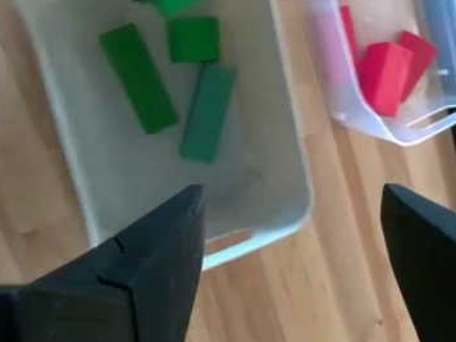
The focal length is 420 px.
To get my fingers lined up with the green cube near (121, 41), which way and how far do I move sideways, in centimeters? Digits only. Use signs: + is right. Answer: -10.8
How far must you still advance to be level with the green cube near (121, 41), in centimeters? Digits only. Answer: 19.6
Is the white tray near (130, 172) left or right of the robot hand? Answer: left
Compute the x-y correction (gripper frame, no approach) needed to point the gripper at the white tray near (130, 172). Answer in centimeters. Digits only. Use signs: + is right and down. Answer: -10.7, 8.2
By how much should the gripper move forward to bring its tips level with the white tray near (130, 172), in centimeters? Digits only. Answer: 18.2
